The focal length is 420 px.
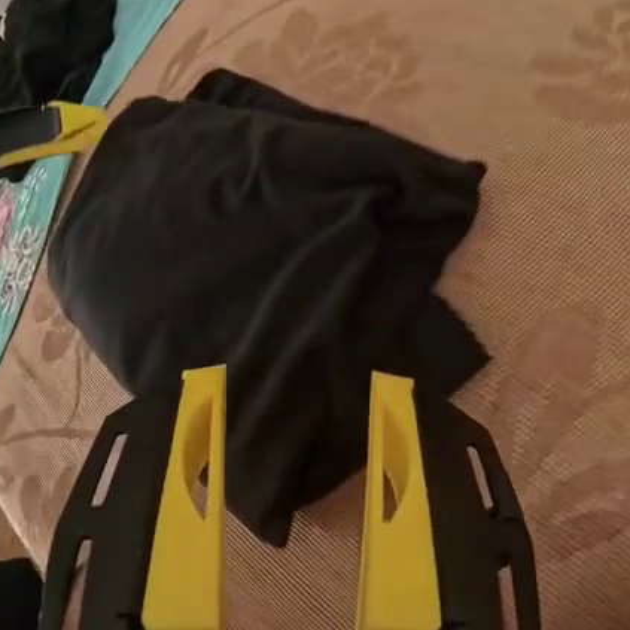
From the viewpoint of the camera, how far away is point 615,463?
137mm

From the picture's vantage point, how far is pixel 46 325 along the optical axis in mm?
356

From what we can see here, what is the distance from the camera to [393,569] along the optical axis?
6.3cm

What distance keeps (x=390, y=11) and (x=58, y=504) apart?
448mm

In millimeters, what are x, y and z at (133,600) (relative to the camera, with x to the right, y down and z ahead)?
(-30, 46, 54)

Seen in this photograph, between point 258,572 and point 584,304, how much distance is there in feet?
0.671

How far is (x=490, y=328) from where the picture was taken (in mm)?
175

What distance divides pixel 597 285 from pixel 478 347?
60 millimetres

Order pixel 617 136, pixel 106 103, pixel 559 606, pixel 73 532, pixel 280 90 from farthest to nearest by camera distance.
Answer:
pixel 106 103 → pixel 280 90 → pixel 617 136 → pixel 559 606 → pixel 73 532

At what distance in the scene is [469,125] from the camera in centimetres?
20.5

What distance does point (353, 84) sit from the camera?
0.251m

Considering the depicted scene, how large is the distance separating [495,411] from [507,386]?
1.2 cm

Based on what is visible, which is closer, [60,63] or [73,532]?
[73,532]

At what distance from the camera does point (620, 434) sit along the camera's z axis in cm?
14.0

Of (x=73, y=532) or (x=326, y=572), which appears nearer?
(x=73, y=532)

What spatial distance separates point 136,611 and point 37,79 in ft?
2.029

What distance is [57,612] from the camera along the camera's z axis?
0.166ft

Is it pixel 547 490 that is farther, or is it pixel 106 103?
pixel 106 103

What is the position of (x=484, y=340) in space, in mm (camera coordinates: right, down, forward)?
(74, 9, 175)

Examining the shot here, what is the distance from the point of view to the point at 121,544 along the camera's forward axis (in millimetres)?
63

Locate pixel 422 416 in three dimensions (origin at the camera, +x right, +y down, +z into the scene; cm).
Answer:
(2.6, 2.4, 9.8)

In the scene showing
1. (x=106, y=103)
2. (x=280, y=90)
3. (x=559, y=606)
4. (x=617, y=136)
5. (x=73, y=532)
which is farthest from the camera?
(x=106, y=103)

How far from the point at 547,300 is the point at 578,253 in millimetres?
26
